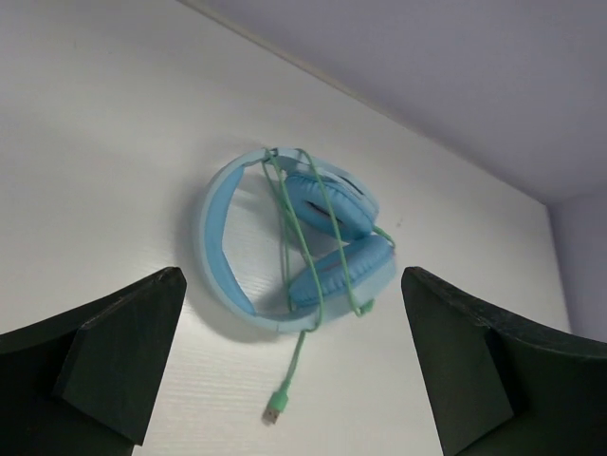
Q1. Based on this wrist cam shot, is the small plug at column 274, row 415 left of where the TCP is now?
A1. Yes.

Q2. From where this photo was taken, how far away is the small plug at column 274, row 415? In m, please. Round it.
A2. 0.36

